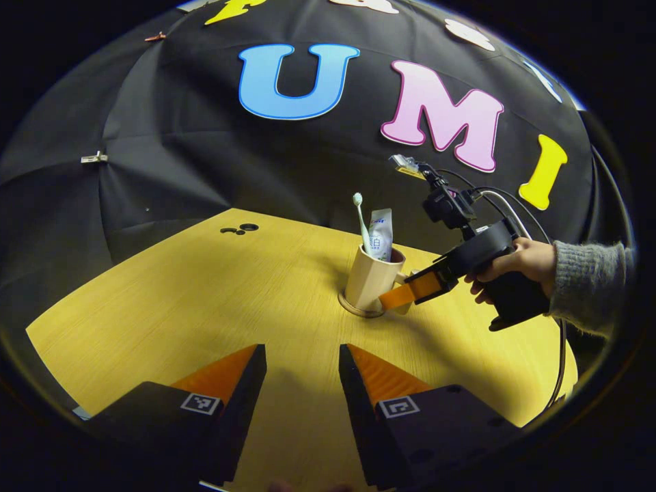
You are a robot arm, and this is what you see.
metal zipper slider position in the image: No metal zipper slider in view.
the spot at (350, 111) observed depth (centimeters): 44.1
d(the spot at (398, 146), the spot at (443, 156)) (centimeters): 12.7
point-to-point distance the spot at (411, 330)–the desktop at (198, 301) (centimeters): 33.8
